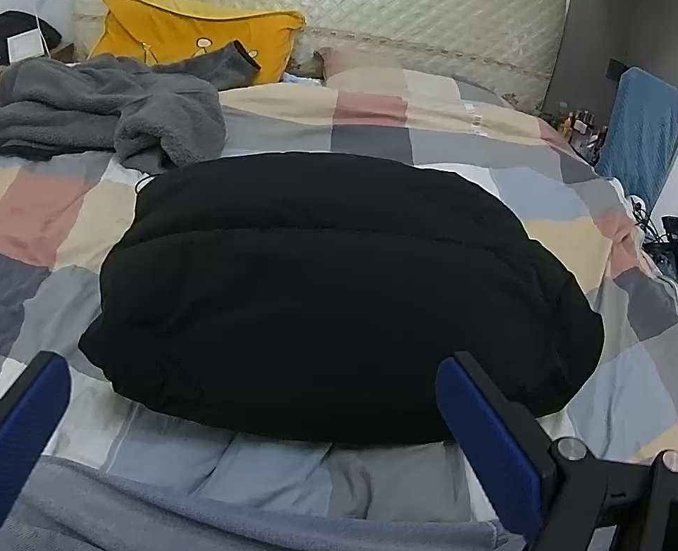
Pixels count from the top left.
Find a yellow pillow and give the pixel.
<187, 34>
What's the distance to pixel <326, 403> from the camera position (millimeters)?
337 millimeters
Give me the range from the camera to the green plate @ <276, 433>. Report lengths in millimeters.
I can't answer that: there isn't a green plate in the photo.
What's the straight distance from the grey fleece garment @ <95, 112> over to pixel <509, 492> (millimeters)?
894 millimeters
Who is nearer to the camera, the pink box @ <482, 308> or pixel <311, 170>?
I don't see a pink box.
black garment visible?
yes
